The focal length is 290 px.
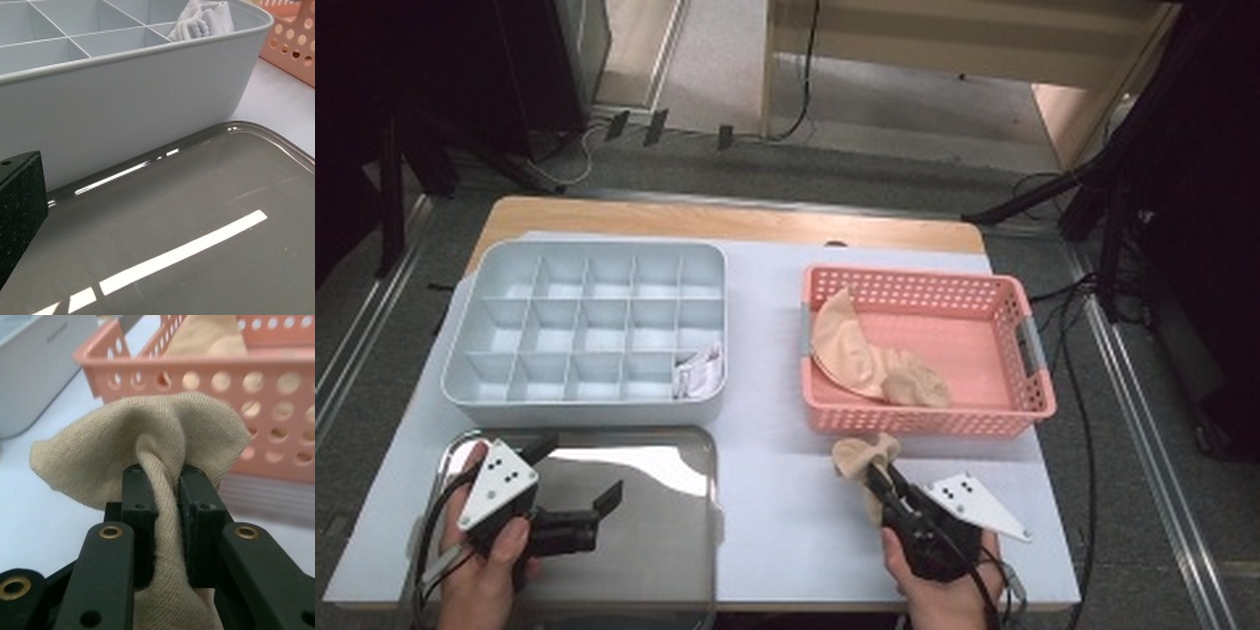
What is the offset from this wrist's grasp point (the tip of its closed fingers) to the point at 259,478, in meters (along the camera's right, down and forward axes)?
(0.063, -0.003, 0.073)

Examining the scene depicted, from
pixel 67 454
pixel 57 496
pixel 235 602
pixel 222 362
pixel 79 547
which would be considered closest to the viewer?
pixel 235 602

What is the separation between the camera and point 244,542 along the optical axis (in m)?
0.07

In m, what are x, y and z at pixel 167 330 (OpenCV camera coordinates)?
(0.009, -0.136, 0.272)

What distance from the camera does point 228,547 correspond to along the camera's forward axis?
0.07 m

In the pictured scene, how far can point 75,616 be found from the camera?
0.151ft

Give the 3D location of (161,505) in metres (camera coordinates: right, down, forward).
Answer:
(0.001, 0.010, 0.085)

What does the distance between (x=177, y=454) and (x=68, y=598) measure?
55 mm

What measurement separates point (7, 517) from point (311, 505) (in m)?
0.19

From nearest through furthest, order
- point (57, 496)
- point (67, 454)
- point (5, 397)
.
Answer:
point (67, 454) < point (57, 496) < point (5, 397)

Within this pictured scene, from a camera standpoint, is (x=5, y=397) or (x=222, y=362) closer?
(x=222, y=362)

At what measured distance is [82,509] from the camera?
188 millimetres

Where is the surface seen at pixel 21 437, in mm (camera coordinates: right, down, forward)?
(-128, -33, 259)

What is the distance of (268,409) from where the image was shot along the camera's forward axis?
14.5cm

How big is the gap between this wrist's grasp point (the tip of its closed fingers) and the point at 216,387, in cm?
6.5

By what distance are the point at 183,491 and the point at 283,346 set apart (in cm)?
27.7

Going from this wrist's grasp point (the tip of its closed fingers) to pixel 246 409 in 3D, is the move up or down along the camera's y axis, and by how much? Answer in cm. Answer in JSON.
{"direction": "up", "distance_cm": 3.9}

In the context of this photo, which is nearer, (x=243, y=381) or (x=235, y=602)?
(x=235, y=602)

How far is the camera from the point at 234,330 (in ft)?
0.89

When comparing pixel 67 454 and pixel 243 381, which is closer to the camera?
pixel 67 454

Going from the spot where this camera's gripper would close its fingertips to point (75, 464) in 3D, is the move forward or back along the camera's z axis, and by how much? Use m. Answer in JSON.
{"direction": "back", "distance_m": 0.021}

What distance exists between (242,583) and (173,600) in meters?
0.02

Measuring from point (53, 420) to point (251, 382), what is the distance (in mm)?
197

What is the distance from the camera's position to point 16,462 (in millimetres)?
234

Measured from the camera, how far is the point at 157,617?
0.243 feet

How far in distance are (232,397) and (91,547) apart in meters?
0.11

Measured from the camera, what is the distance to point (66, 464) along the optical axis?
9.1cm
